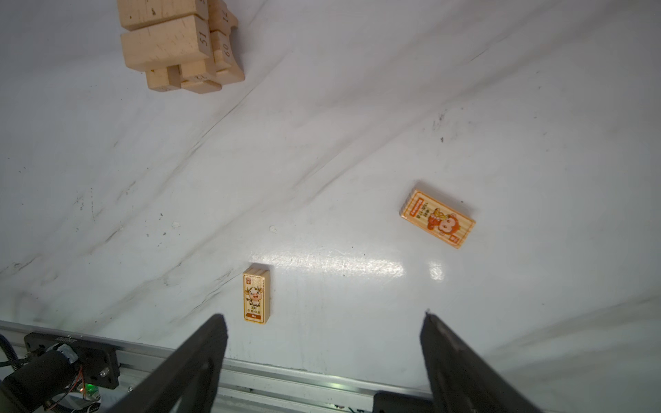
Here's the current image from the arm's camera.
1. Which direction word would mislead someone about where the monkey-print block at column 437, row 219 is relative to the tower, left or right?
left
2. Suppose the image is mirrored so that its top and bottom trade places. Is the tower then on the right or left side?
left
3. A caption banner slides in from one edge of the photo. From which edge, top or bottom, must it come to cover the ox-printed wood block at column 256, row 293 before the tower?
bottom
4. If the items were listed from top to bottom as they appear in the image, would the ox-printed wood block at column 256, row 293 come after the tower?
yes
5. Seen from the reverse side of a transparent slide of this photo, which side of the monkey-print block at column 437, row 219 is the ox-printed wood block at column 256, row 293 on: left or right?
right
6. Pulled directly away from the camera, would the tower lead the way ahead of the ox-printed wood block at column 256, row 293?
no
